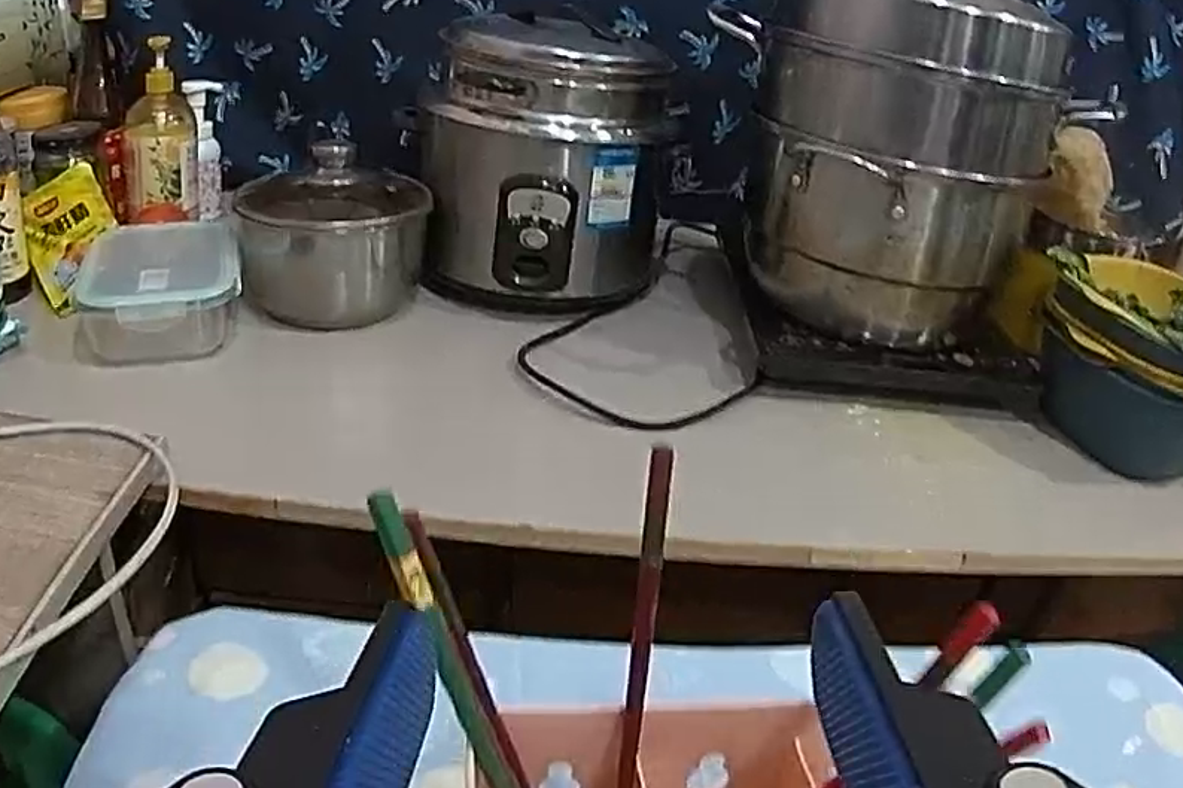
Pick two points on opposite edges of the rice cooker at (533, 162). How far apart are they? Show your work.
Actual size: about 22.4 cm
Opposite edges: (420, 162), (659, 162)
Size in the image = 659 - 420 = 239 px
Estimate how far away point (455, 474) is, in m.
0.628
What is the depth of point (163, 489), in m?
0.567
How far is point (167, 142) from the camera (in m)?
0.868
